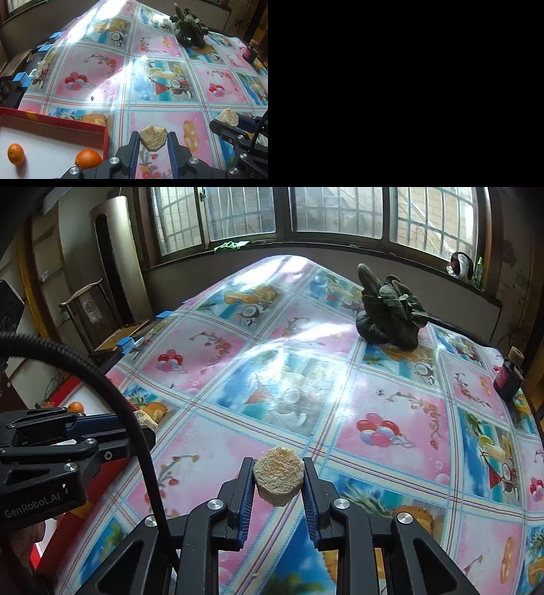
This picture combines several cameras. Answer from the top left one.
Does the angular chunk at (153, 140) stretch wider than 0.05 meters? No.
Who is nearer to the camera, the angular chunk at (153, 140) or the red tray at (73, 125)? The angular chunk.
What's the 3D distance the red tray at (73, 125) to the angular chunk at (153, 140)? Approximately 12.4 centimeters.
